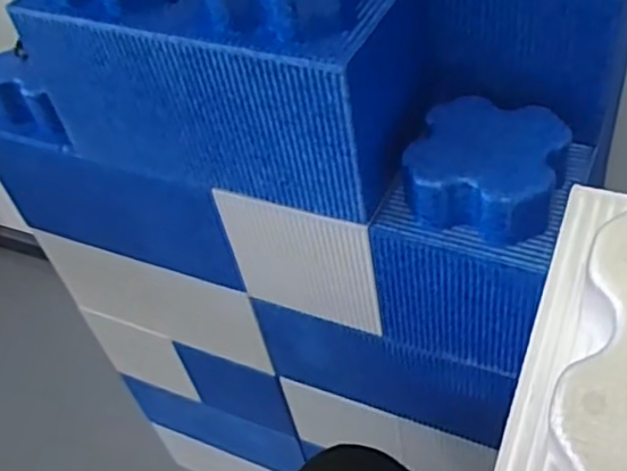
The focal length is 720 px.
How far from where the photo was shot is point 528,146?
0.541 m

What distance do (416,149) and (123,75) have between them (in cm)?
23.9

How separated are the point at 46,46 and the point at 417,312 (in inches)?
15.01

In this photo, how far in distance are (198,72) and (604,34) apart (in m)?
0.305

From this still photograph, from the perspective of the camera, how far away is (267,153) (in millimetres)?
573

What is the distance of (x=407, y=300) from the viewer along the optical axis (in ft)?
2.044

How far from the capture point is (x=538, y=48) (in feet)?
1.827

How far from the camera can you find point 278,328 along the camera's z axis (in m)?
0.765

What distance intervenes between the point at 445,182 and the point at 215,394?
568 millimetres

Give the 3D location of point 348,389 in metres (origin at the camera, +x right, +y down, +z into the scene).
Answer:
(0.040, 0.166, 0.778)

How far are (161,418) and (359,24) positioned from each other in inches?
31.29

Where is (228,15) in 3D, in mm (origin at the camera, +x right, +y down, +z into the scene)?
(-57, -154, 509)

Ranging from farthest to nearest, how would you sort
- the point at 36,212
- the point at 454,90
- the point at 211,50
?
1. the point at 36,212
2. the point at 454,90
3. the point at 211,50

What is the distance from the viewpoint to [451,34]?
0.578 m

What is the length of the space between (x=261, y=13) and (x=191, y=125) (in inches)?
5.07

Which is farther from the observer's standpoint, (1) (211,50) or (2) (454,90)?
(2) (454,90)

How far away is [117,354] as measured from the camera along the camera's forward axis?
1.054 meters

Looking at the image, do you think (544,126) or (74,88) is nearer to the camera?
(544,126)

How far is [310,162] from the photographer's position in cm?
55.6

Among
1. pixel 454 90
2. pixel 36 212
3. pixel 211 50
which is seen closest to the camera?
pixel 211 50

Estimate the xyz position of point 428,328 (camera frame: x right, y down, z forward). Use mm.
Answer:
(104, 82, 632)

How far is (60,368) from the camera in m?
2.184
